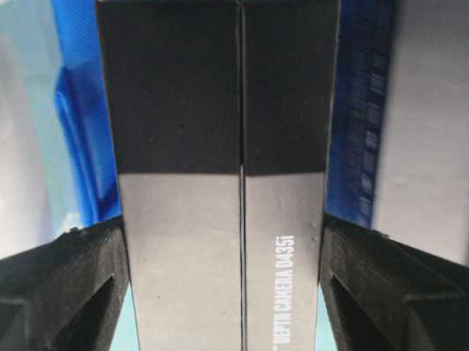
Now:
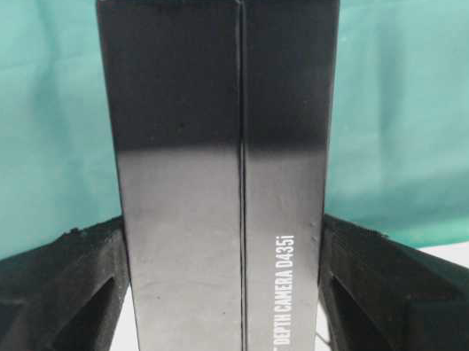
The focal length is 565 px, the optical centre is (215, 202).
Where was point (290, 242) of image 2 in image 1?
moved
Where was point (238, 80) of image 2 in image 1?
moved
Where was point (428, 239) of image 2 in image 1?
out of view
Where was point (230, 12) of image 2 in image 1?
moved
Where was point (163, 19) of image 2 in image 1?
moved
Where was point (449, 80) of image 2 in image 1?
out of view
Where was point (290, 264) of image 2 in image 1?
moved
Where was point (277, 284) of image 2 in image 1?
moved
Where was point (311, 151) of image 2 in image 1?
moved
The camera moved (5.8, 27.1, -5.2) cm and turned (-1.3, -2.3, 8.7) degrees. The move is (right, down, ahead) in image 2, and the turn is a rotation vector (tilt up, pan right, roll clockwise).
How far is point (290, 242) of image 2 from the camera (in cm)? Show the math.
Same point in image 1: it moved, so can't triangulate
Depth ~ 14.7 cm
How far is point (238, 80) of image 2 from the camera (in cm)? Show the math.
Same point in image 1: it moved, so can't triangulate
Depth ~ 12.8 cm
